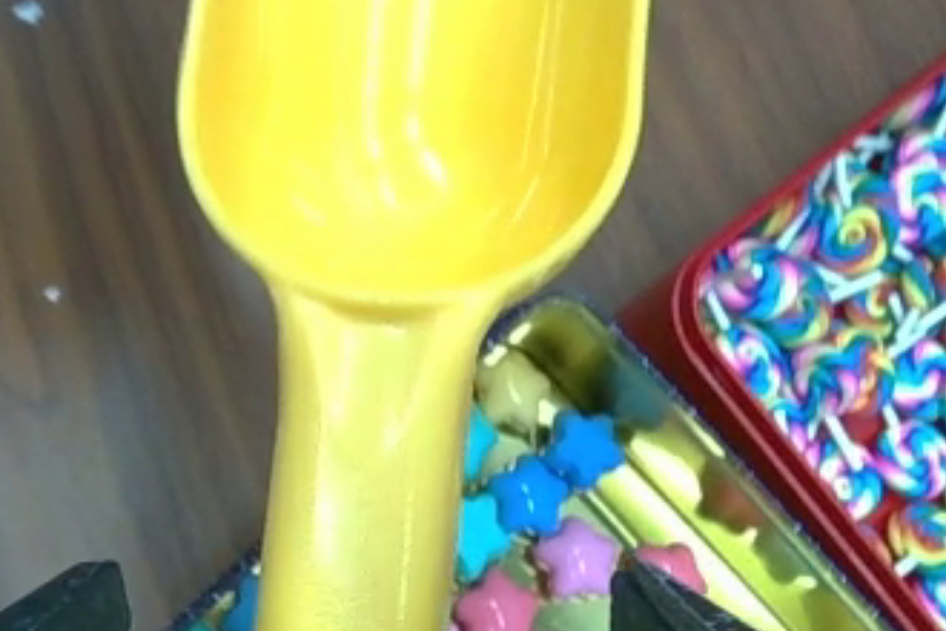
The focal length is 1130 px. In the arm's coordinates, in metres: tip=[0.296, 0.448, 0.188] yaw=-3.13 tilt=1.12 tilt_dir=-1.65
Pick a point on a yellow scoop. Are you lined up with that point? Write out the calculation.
Yellow scoop: at (411, 96)
Going straight down, the gripper lands at: (362, 586)
Offset right in the image ≈ 0.006 m
Offset up in the image ≈ 0.069 m
Image right, in the arm's axes = (cos(yaw), sin(yaw)) = (cos(-3.13), sin(-3.13)) = (-1.000, -0.012)
Image up, in the arm's axes = (-sin(yaw), cos(yaw)) = (0.012, -1.000)
Move = offset right × image right + offset up × image up = 0.006 × (-1.000, -0.012) + 0.069 × (0.012, -1.000) = (-0.005, -0.069) m
New position = tip + move = (0.296, 0.448) + (-0.005, -0.069) = (0.291, 0.379) m
Length of the move = √((-0.005)² + (-0.069)²) = 0.069 m
Lined up (within 0.02 m)? 0.069 ≥ 0.02, so no
